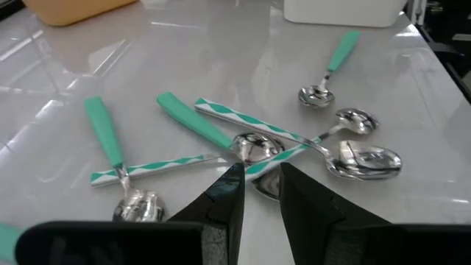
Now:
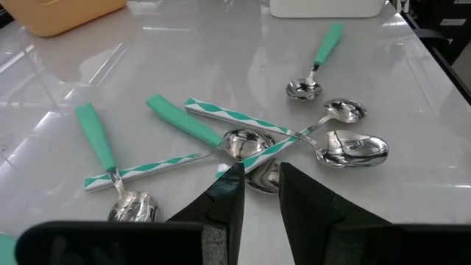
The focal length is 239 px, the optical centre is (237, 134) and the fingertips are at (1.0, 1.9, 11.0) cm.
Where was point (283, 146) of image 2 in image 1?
[294, 153]
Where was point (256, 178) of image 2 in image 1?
[264, 183]
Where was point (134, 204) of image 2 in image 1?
[140, 202]
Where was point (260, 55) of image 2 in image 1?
[267, 57]
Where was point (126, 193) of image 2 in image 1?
[133, 191]
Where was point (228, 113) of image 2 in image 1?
[239, 116]
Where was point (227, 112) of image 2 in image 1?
[237, 115]
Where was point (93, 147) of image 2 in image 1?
[101, 142]
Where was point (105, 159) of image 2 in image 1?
[113, 155]
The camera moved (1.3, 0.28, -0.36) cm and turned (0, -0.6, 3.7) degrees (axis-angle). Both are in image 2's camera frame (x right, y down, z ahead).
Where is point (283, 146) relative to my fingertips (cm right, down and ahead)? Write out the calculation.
In image 1: (294, 153)
Lens distortion: small
With the camera's turn undone = (294, 153) rotated by (0, 0.6, -3.7) degrees = (298, 149)
Parallax in x = 298 - 283 = 15 px
Pixels from centre = 298 - 237 = 61 px
Depth = (focal length * move right - pixels from centre * move ahead) / parallax = (239 * 1.3 - 61 * (-0.36)) / 15 = (310.7 - (-21.96)) / 15 = 332.66 / 15 = 22.2 cm
Right of the camera = (x - centre x) * depth / focal length = (283 - 237) * 22.2 / 239 = 4.3 cm
Down from the camera = (y - centre y) * depth / focal length = (146 - 134) * 22.2 / 239 = 1.1 cm
From the fingertips = (right, down, depth) - fingertips = (4.3, 1.1, 22.2) - (1.0, 1.9, 11.0) = (3.3, -0.8, 11.2) cm
Between the fingers? no
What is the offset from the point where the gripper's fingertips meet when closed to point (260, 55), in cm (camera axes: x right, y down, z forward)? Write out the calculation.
In image 1: (267, 57)
Lens distortion: small
With the camera's turn undone = (267, 57) rotated by (0, 0.6, -3.7) degrees = (265, 55)
Parallax in x = 265 - 260 = 5 px, too small to triangulate
Estimated depth ~ 34.2 cm
Right of the camera = (x - centre x) * depth / focal length = (260 - 237) * 34.2 / 239 = 3.3 cm
Down from the camera = (y - centre y) * depth / focal length = (55 - 134) * 34.2 / 239 = -11.3 cm
From the fingertips = (right, down, depth) - fingertips = (3.3, -11.3, 34.2) - (1.0, 1.9, 11.0) = (2.3, -13.2, 23.2) cm
Between the fingers? no
